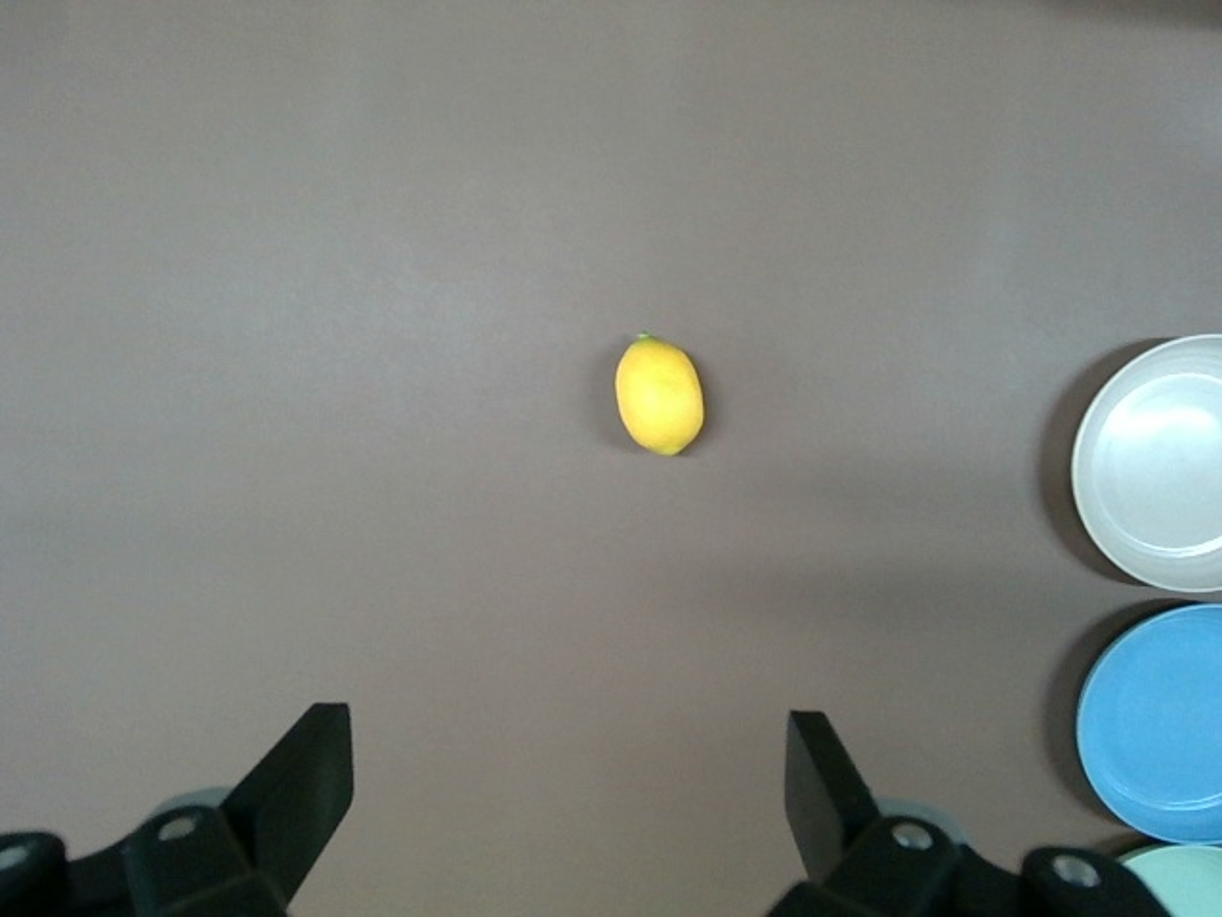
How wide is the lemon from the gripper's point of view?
6.4 cm
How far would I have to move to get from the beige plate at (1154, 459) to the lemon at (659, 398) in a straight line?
39.5 cm
